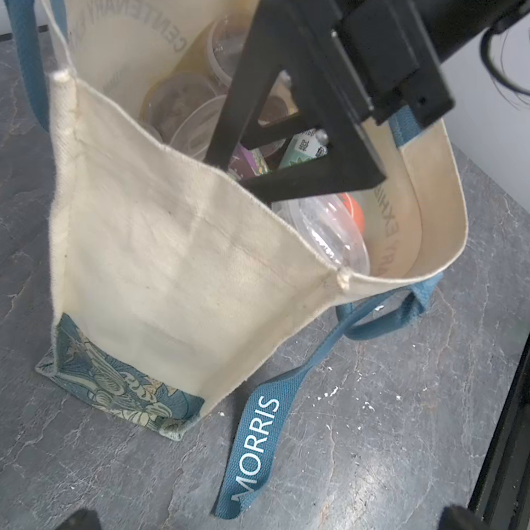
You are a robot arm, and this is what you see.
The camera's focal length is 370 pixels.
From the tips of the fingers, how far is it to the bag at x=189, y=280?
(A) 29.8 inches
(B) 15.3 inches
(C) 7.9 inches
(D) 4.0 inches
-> (D) 4.0 inches
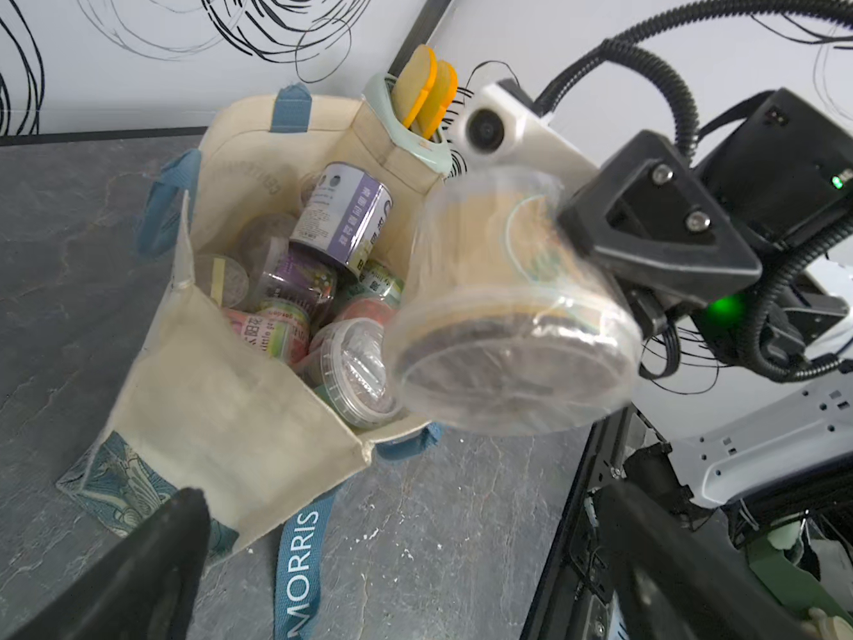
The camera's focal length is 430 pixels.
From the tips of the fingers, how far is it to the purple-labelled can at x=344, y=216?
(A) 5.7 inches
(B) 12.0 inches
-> (B) 12.0 inches
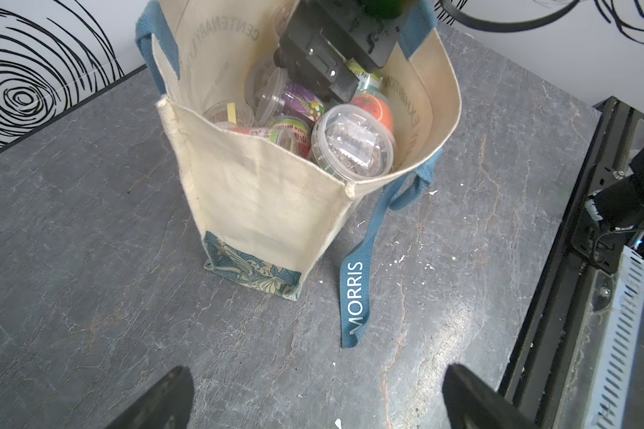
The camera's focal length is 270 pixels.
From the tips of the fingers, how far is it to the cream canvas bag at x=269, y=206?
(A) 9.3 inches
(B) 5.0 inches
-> (B) 5.0 inches
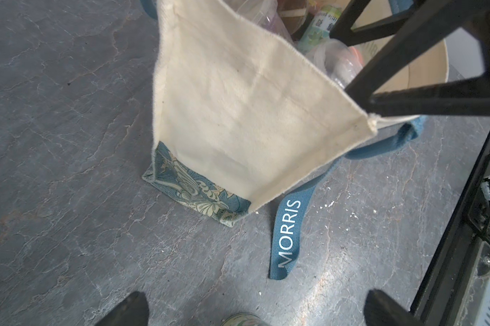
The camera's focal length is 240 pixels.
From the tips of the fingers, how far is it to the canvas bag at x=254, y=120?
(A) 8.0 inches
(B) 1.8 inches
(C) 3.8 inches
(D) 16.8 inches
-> (C) 3.8 inches
